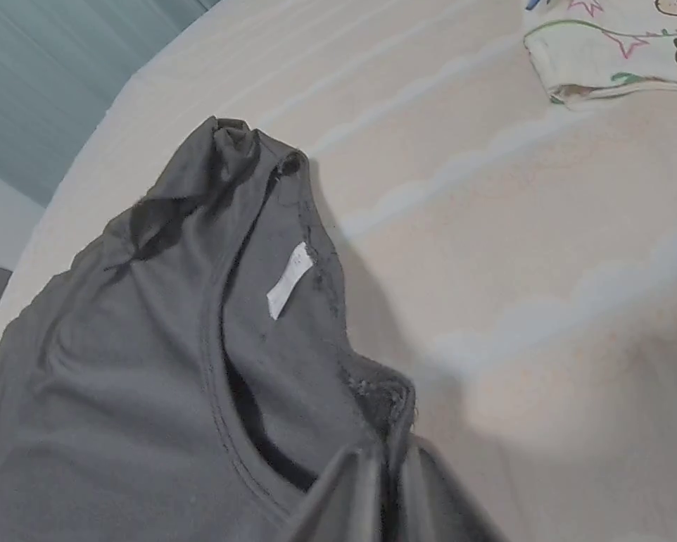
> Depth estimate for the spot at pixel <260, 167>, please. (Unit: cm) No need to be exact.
~22 cm.
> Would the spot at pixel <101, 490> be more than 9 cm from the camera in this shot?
Yes.
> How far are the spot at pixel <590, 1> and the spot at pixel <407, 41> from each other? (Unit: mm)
~127 mm.
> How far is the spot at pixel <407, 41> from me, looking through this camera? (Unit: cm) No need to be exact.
~23 cm.
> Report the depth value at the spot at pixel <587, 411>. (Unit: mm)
~86 mm.
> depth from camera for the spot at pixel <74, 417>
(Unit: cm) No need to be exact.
~20 cm.
